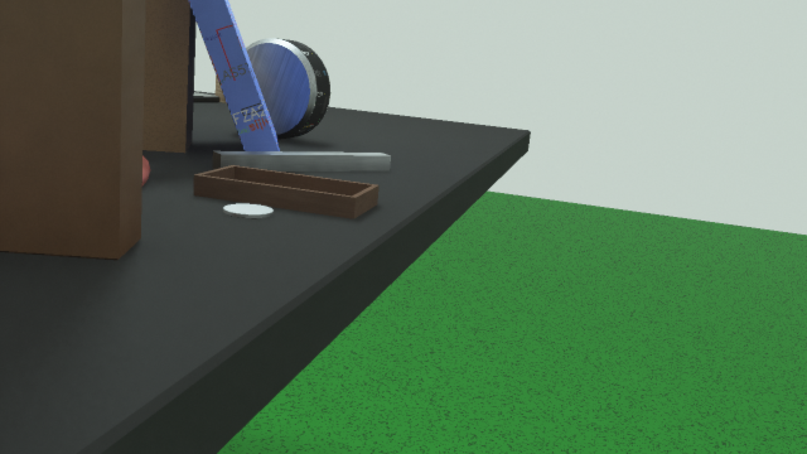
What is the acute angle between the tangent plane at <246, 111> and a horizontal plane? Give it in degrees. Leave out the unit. 90
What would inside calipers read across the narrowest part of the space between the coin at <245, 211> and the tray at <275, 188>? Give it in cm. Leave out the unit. 0.8
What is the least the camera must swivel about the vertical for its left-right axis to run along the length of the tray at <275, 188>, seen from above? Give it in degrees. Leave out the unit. 13
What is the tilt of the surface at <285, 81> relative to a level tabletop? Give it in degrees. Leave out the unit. 90
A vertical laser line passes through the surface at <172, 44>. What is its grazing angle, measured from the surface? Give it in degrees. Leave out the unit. 0
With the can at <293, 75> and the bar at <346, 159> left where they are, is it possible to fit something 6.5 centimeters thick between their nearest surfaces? Yes
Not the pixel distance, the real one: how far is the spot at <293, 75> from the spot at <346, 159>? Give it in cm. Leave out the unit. 14.6
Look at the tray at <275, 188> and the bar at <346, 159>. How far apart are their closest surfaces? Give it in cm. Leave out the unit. 3.9
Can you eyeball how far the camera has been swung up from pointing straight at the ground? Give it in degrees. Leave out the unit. 77
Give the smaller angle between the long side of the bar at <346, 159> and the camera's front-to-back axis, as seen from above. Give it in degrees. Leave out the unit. 54
